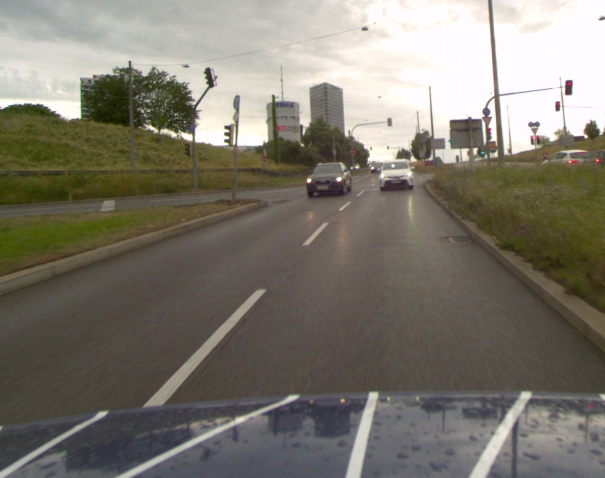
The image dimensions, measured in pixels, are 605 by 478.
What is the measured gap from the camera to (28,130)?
48.0 m

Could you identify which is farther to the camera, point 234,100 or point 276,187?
point 276,187

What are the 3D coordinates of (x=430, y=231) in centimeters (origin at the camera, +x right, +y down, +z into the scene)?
(299, -17, 1022)

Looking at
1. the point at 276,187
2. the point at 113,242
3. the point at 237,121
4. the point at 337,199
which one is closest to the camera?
the point at 113,242

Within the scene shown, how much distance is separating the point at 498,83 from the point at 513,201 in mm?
18898

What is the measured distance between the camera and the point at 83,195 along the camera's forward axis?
25834 mm

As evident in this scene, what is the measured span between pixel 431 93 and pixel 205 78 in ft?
148

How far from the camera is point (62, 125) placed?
51672mm

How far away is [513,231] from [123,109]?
2604 inches

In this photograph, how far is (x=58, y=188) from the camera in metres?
25.4

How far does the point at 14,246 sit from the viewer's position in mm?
10306

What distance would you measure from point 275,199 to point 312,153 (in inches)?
2090

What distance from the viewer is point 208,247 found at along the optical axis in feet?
32.9

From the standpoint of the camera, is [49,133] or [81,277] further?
[49,133]

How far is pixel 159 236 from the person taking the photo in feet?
35.6

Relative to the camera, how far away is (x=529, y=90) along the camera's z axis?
27.4m

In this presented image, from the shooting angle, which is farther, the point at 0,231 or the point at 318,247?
the point at 0,231

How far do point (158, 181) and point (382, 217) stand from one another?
19293mm

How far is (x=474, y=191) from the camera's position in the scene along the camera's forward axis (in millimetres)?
11410

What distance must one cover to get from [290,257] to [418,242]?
101 inches

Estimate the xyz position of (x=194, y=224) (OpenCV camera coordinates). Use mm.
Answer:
(-2760, -462, 12727)

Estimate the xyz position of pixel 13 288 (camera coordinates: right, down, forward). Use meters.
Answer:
(-3.72, 0.58, 6.86)

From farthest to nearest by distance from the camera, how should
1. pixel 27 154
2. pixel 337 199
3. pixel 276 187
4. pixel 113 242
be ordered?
pixel 27 154 > pixel 276 187 > pixel 337 199 > pixel 113 242
